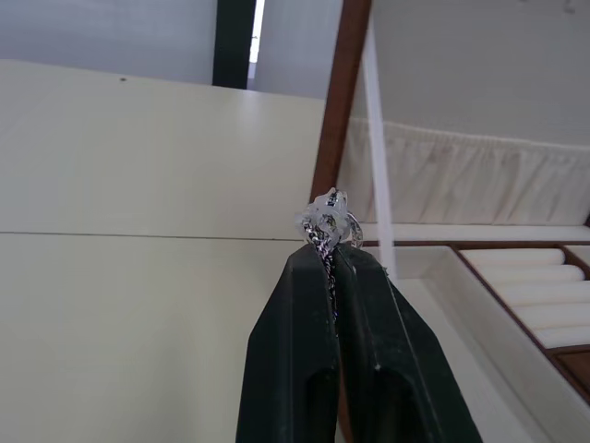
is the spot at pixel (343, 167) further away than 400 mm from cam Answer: no
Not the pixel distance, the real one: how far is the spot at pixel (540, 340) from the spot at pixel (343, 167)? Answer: ~127 mm
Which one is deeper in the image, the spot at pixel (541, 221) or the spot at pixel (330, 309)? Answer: the spot at pixel (541, 221)
